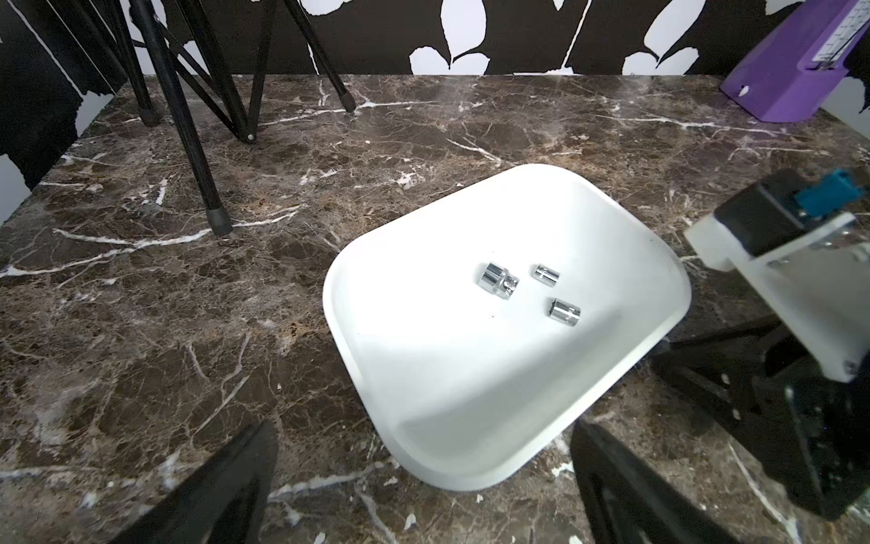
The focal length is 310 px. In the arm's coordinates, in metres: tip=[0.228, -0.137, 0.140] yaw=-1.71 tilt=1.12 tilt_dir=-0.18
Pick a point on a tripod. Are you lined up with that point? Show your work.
Tripod: pixel (164, 48)
Spot straight below the gripper: (417, 461)
Gap right in the image ~ -0.194 m
Gap up in the image ~ 0.238 m
Image right, in the arm's axes = (cos(yaw), sin(yaw)) = (cos(-1.71), sin(-1.71)) = (-0.139, -0.990)
Image up, in the arm's axes = (-sin(yaw), cos(yaw)) = (0.990, -0.139)
Move = gap right * image right + gap up * image up = -0.194 * (-0.139, -0.990) + 0.238 * (0.990, -0.139) = (0.263, 0.159) m
New position = tip + move = (0.228, -0.137) + (0.263, 0.159) = (0.491, 0.022) m
Length of the move = sqrt(0.263**2 + 0.159**2) = 0.307 m
Lined up (within 0.02 m)? 0.307 >= 0.02, so no
